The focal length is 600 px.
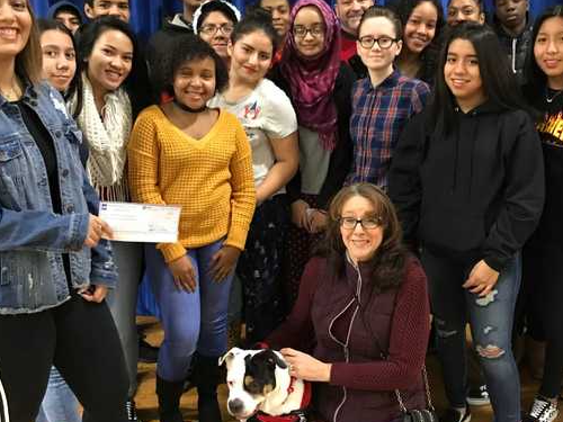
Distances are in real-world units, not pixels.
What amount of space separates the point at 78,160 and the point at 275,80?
1.08 metres

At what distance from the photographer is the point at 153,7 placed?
10.6 feet

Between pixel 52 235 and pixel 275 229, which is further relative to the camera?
pixel 275 229

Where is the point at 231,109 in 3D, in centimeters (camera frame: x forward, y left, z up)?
(216, 18, 36)

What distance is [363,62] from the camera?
2259mm

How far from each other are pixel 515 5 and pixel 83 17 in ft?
7.01

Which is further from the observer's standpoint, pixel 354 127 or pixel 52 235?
pixel 354 127

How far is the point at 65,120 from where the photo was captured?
1.43 meters

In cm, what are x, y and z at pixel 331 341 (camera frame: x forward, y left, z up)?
(180, -15, -39)

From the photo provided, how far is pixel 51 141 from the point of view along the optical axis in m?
1.35

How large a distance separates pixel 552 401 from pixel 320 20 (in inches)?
65.3

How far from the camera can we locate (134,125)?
1.94 m

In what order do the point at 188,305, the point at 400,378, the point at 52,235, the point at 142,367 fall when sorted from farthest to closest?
1. the point at 142,367
2. the point at 188,305
3. the point at 400,378
4. the point at 52,235

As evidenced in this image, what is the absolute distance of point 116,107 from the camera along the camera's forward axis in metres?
1.94

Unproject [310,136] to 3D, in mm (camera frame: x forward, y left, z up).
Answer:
(2311, -112, 285)

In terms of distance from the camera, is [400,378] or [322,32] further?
[322,32]

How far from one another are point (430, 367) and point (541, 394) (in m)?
0.57

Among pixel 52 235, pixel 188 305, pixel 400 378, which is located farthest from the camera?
pixel 188 305

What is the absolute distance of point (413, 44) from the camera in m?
2.39

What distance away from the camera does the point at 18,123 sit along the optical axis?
1278mm

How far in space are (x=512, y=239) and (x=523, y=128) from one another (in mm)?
328

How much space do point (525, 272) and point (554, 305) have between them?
0.16m

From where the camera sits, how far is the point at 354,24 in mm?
2761
